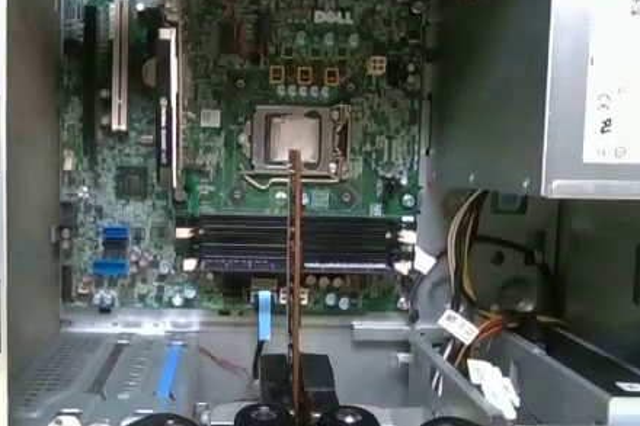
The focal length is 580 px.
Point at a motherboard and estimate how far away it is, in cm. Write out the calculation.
Position in the image: (202, 76)
Edges: (61, 127), (419, 136)
Size in pixels = sqrt((419 - 61)^2 + (136 - 127)^2) = 358 px
Physical size ≈ 24.5 cm
Depth = focal length * physical size / size in pixels = 580 * 24.5 / 358 = 39.7 cm
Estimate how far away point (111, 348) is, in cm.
37.4
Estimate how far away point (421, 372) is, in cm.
38.4
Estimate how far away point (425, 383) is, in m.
0.378
